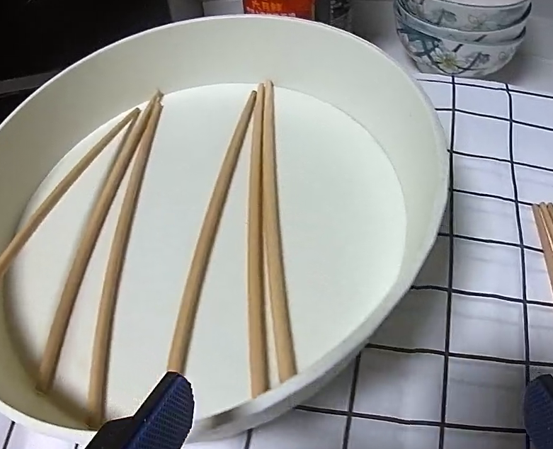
How far off is the spot at <92, 274> from the spot at <550, 430> in millimetres? Answer: Around 237 mm, point to point.
Tell me how far into the scene the spot at <424, 442> sits, measured from the camera. In millimetres, please. Answer: Maybe 181 mm.
Where along the depth axis is the spot at <550, 430>, counting from the camera in millimetres? Answer: That's 80 mm.
